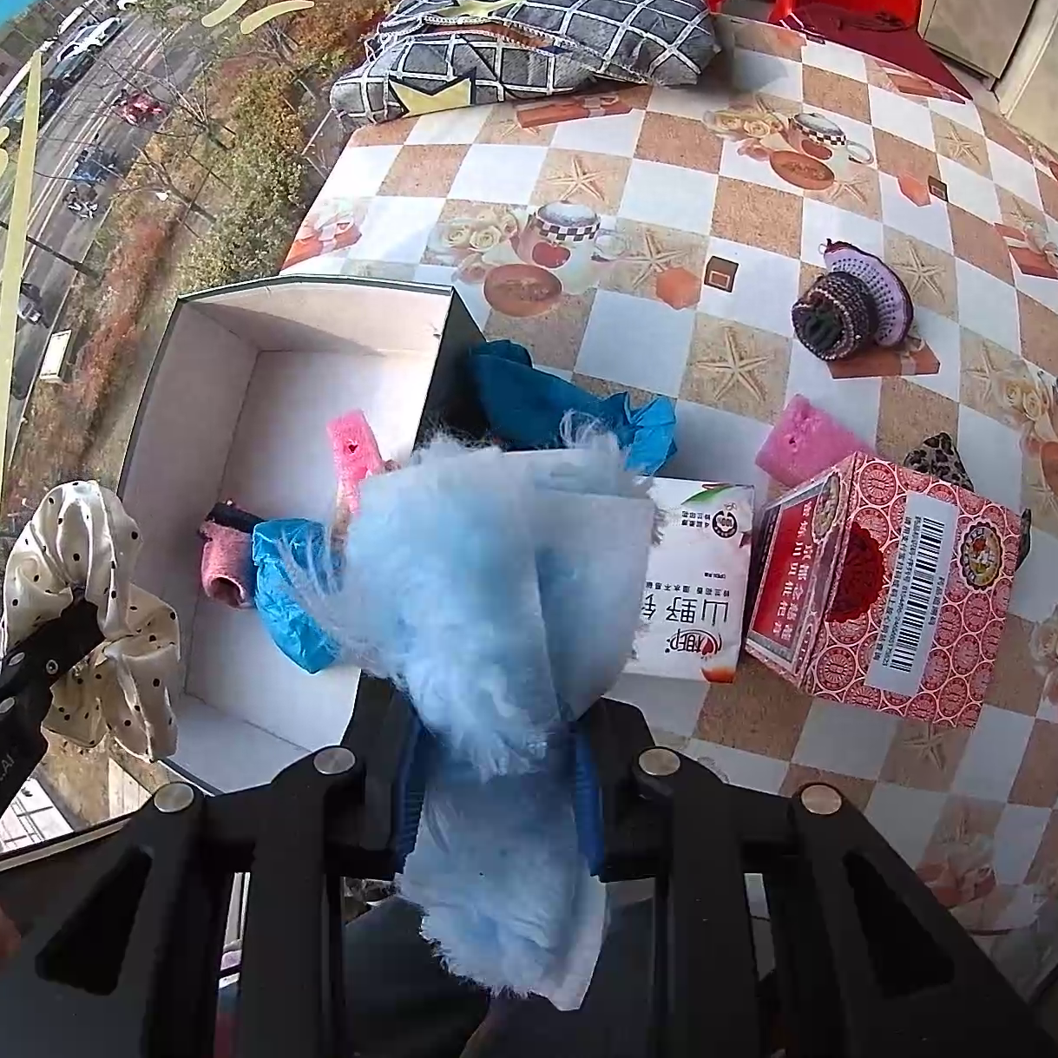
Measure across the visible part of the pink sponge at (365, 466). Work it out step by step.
Actual size ≈ 2.6 cm
Endpoints: (334, 470), (387, 464)
Apparent size = √((387 - 334)² + (470 - 464)²) = 53 px
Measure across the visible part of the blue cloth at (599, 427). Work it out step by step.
Actual size ≈ 10.5 cm
Endpoints: (469, 380), (672, 454)
Apparent size = √((672 - 469)² + (454 - 380)²) = 216 px
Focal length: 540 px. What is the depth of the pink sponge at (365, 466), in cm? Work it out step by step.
Depth = focal length × actual size / apparent size = 540 × 2.6 / 53 = 26.5 cm
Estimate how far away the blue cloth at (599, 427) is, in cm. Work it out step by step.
Depth = focal length × actual size / apparent size = 540 × 10.5 / 216 = 26.2 cm
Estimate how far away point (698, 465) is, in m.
0.29
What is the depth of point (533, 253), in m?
0.33
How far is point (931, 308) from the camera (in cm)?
26.0
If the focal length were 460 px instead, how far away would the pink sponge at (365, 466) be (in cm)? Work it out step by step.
Depth = focal length × actual size / apparent size = 460 × 2.6 / 53 = 22.6 cm
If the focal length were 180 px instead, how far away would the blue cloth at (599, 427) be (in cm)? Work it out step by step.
Depth = focal length × actual size / apparent size = 180 × 10.5 / 216 = 8.8 cm
